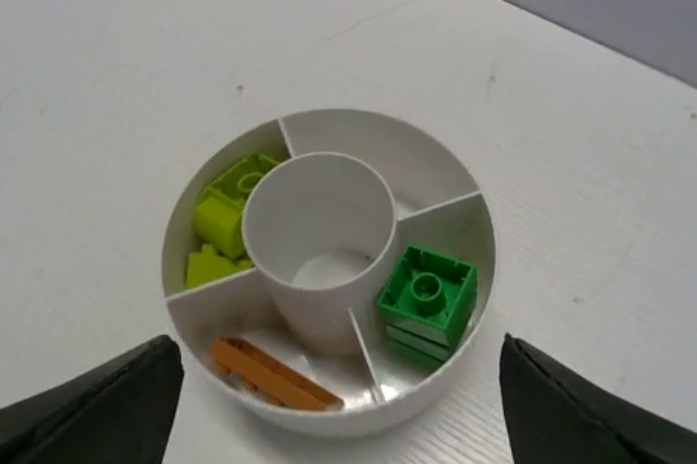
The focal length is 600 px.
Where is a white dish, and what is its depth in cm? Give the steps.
Location: (244, 315)
Opposite edges: (183, 194), (471, 339)
Size in the image = √((471 - 183)² + (339 - 194)²) = 322 px
True size ≈ 14.8 cm
Distance = focal length · true size / size in the image = 600 · 14.8 / 322 = 27.6 cm
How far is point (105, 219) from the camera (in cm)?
38.0
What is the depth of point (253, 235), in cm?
24.4
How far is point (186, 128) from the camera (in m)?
0.405
